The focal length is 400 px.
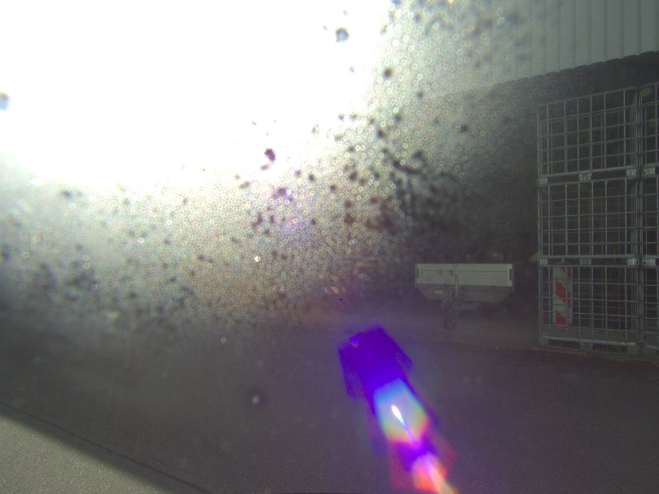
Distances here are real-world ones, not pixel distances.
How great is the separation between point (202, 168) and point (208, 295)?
321 inches

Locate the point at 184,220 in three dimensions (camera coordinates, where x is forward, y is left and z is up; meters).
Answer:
(31.16, 11.28, 1.98)

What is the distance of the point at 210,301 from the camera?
1035 centimetres

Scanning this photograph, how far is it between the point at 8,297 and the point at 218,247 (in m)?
9.12

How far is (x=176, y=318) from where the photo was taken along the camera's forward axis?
9.13 meters

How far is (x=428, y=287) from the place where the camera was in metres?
8.45

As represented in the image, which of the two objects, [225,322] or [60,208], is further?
[60,208]

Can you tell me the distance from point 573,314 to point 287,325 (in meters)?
4.89

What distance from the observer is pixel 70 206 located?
27.9m

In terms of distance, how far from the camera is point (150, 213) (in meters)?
29.2

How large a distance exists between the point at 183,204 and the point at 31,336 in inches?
767

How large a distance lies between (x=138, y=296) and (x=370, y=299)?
7167mm

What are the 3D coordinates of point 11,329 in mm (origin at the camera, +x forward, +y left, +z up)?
(7900, 6397, -1604)

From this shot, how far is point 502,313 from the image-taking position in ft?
31.0

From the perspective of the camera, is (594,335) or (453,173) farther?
(453,173)

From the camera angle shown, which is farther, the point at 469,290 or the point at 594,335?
the point at 469,290

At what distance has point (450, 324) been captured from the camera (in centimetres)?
735

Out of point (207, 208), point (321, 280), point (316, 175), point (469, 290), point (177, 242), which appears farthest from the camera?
point (207, 208)

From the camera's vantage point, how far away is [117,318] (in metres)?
9.31

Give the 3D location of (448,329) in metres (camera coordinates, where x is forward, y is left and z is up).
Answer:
(7.38, -2.15, -1.44)

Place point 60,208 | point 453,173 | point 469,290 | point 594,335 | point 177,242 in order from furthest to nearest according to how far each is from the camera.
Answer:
1. point 60,208
2. point 177,242
3. point 453,173
4. point 469,290
5. point 594,335

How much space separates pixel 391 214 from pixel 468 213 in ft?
13.5

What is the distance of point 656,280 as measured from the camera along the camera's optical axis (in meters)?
6.25
